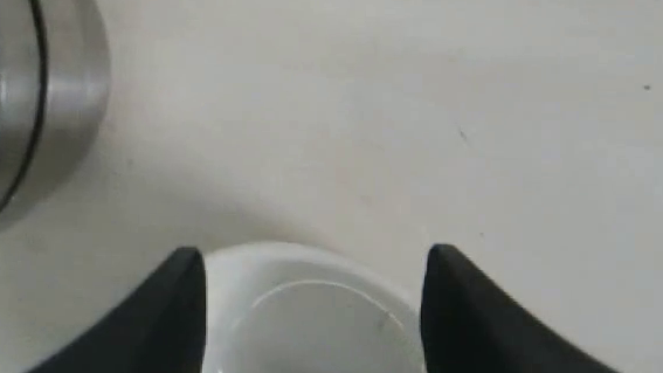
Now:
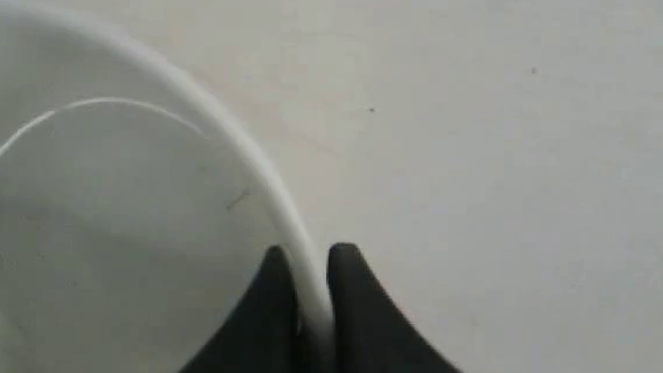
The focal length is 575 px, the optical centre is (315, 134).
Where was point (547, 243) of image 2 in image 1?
[606, 339]
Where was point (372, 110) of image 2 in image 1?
[485, 233]
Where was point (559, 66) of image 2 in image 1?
[617, 218]
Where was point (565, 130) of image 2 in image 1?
[620, 261]
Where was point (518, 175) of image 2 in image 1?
[587, 289]
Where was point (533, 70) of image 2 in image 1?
[599, 219]
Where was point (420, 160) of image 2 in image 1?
[517, 271]
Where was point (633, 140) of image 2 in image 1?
out of view
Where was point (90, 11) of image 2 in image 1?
[297, 149]
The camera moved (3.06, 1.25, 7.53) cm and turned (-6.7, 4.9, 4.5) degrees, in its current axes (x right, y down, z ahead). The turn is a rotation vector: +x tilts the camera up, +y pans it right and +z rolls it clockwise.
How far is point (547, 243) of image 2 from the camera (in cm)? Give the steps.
Same point in image 1: (606, 339)
Lens distortion: small
Without the rotation = (606, 339) rotated by (6.7, -4.9, -4.5) degrees = (550, 240)
Disparity in x = 550 − 547 = 3 px, too small to triangulate
Estimated depth ≈ 13.7 cm
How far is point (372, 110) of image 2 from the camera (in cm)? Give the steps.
Same point in image 1: (485, 233)
Lens distortion: small
Without the rotation = (485, 233) rotated by (6.7, -4.9, -4.5) degrees = (435, 152)
Disparity in x = 435 − 372 = 63 px
Pixels from centre = 435 − 315 = 120 px
Depth = (focal length × move right − pixels from centre × move ahead) ÷ disparity = (575 × 3.06 − 120 × 7.53) ÷ 63 = (1759.5 − 903.6) ÷ 63 = 855.9 ÷ 63 = 13.6 cm
